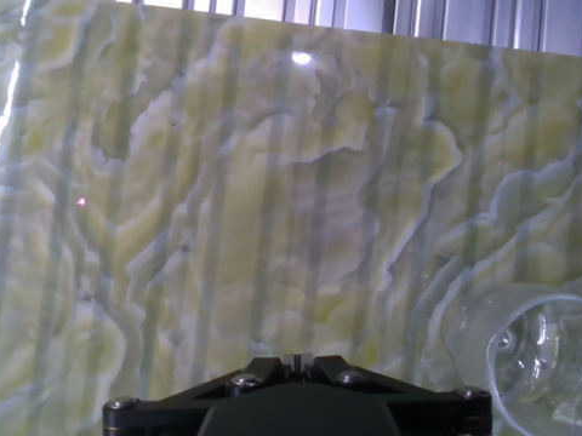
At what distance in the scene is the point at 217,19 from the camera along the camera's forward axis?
1.424 ft

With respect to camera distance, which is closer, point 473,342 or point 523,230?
point 473,342

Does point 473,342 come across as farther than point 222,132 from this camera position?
No

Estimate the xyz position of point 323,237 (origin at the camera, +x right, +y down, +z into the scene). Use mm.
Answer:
(25, 16, 425)

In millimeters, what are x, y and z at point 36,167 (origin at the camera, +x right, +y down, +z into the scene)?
(-196, -39, 431)

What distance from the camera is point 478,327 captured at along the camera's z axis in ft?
1.072

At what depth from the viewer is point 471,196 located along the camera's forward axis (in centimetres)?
42.4

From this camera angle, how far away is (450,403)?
0.122 meters

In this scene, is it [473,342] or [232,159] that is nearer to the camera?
[473,342]

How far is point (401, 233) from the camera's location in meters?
0.424

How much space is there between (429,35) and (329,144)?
0.390 ft

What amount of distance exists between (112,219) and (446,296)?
26.5 centimetres

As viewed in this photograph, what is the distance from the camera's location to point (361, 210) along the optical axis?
42.6 cm

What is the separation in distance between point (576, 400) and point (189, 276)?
0.904ft

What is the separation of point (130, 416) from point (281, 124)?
334 millimetres

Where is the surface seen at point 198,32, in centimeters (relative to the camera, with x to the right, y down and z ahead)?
(-7.3, -14.7, 43.4)

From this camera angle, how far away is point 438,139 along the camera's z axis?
0.427 m

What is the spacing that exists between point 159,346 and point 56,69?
23.0 centimetres

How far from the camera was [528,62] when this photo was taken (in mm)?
428

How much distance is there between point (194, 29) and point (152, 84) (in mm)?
55

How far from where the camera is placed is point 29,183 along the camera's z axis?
431mm
